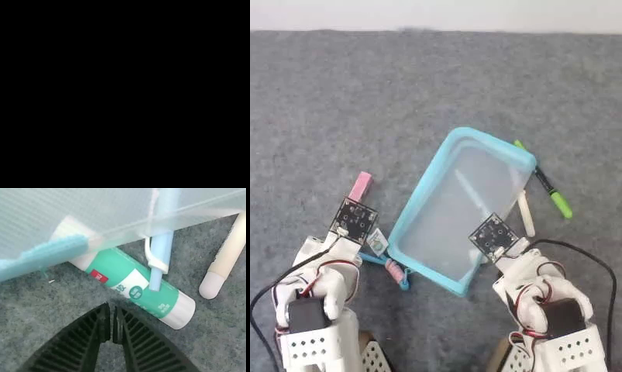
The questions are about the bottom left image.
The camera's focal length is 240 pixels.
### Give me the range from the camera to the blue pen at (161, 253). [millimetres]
The blue pen at (161, 253) is at a depth of 130 mm.

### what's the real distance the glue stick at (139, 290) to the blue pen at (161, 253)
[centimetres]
Going straight from the glue stick at (139, 290) to the blue pen at (161, 253) covers 2.4 cm.

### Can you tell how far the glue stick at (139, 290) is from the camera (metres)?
The camera sees the glue stick at (139, 290) at a depth of 0.131 m.

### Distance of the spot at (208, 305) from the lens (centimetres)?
The estimated depth of the spot at (208, 305) from the camera is 14.6 cm.

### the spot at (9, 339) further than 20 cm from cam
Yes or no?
no

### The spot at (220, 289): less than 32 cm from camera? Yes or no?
yes

